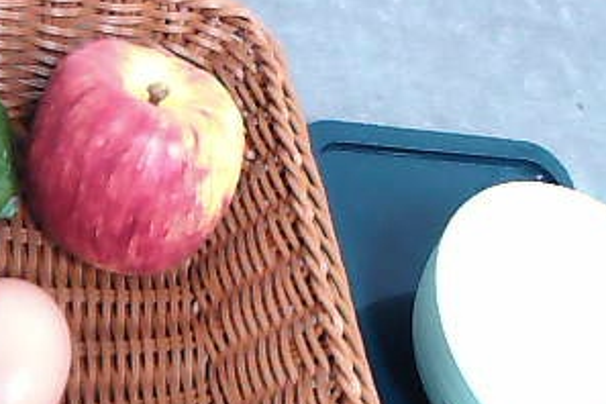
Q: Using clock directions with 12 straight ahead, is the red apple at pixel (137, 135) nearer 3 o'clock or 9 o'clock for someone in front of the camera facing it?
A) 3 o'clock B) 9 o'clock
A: A
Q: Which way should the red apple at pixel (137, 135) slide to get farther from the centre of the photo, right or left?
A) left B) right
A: A
